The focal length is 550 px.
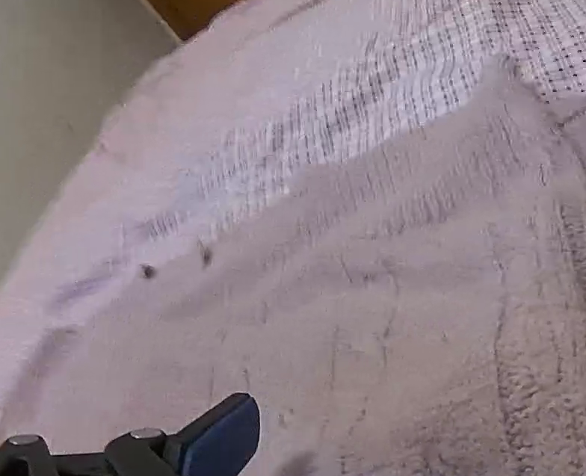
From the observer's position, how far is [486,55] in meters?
0.304

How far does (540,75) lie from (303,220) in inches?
5.92

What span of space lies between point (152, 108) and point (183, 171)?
0.621 meters

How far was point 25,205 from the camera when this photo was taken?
84.50 inches

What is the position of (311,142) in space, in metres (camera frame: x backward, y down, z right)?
(-0.379, -0.066, 0.012)

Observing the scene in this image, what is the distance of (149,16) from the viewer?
10.256 feet

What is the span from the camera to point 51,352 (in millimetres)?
463

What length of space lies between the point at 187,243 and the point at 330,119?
0.140 m

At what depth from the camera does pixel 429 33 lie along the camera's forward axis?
0.373 meters

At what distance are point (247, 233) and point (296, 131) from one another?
9.9 cm

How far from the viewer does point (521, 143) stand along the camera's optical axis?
209 mm

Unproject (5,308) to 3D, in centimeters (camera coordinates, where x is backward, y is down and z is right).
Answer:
(-78.4, 10.1, -46.3)

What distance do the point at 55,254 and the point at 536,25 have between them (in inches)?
26.65

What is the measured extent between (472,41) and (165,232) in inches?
11.37

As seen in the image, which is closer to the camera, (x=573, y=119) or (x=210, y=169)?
(x=573, y=119)

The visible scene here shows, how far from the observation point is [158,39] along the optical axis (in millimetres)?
3125

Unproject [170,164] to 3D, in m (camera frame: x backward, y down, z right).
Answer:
(-0.599, -0.082, -0.137)

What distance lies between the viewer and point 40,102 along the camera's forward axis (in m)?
2.360

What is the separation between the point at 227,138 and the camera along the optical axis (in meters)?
0.504
